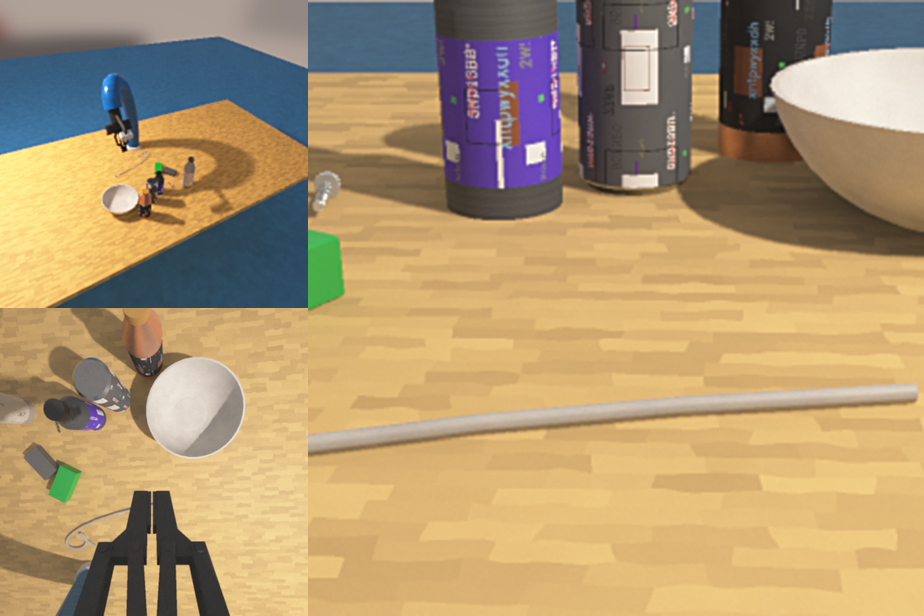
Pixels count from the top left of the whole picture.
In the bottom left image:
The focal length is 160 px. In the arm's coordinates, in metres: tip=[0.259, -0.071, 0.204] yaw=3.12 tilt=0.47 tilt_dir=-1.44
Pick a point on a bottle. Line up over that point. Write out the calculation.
Bottle: at (75, 413)
Going straight down, the gripper lands at: (160, 452)
Gap right in the picture ≈ -0.127 m
Gap up in the picture ≈ 0.070 m
Picture right, in the arm's axes = (cos(yaw), sin(yaw)) = (cos(3.12), sin(3.12)) = (-1.000, 0.022)
Picture up, in the arm's axes = (-sin(yaw), cos(yaw)) = (-0.022, -1.000)
Move = gap right × picture right + gap up × picture up = -0.127 × (-1.000, 0.022) + 0.070 × (-0.022, -1.000) = (0.125, -0.073) m
New position = tip + move = (0.259, -0.071) + (0.125, -0.073) = (0.384, -0.144) m
Length of the move = √(0.125² + (-0.073)²) = 0.145 m
Lined up to begin with (within 0.02 m)? 0.145 ≥ 0.02, so no
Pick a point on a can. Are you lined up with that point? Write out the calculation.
Can: at (100, 385)
Going straight down, the gripper lands at: (160, 452)
Gap right in the picture ≈ -0.076 m
Gap up in the picture ≈ 0.103 m
Picture right, in the arm's axes = (cos(yaw), sin(yaw)) = (cos(3.12), sin(3.12)) = (-1.000, 0.022)
Picture up, in the arm's axes = (-sin(yaw), cos(yaw)) = (-0.022, -1.000)
Move = gap right × picture right + gap up × picture up = -0.076 × (-1.000, 0.022) + 0.103 × (-0.022, -1.000) = (0.074, -0.105) m
New position = tip + move = (0.259, -0.071) + (0.074, -0.105) = (0.333, -0.176) m
Length of the move = √(0.074² + (-0.105)²) = 0.128 m
Lined up (within 0.02 m)? 0.128 ≥ 0.02, so no
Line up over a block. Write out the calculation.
Block: at (65, 483)
Going straight down, the gripper lands at: (160, 452)
Gap right in the picture ≈ -0.209 m
Gap up in the picture ≈ -0.067 m
Picture right, in the arm's axes = (cos(yaw), sin(yaw)) = (cos(3.12), sin(3.12)) = (-1.000, 0.022)
Picture up, in the arm's axes = (-sin(yaw), cos(yaw)) = (-0.022, -1.000)
Move = gap right × picture right + gap up × picture up = -0.209 × (-1.000, 0.022) + (-0.067) × (-0.022, -1.000) = (0.210, 0.062) m
New position = tip + move = (0.259, -0.071) + (0.210, 0.062) = (0.469, -0.009) m
Length of the move = √(0.210² + 0.062²) = 0.219 m
Lined up to begin with (within 0.02 m)? 0.219 ≥ 0.02, so no
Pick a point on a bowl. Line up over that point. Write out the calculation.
Bowl: at (195, 407)
Going straight down, the gripper lands at: (160, 452)
Gap right in the picture ≈ 0.070 m
Gap up in the picture ≈ 0.093 m
Picture right, in the arm's axes = (cos(yaw), sin(yaw)) = (cos(3.12), sin(3.12)) = (-1.000, 0.022)
Picture up, in the arm's axes = (-sin(yaw), cos(yaw)) = (-0.022, -1.000)
Move = gap right × picture right + gap up × picture up = 0.070 × (-1.000, 0.022) + 0.093 × (-0.022, -1.000) = (-0.072, -0.091) m
New position = tip + move = (0.259, -0.071) + (-0.072, -0.091) = (0.187, -0.162) m
Length of the move = √((-0.072)² + (-0.091)²) = 0.116 m
Lined up to begin with (within 0.02 m)? 0.116 ≥ 0.02, so no
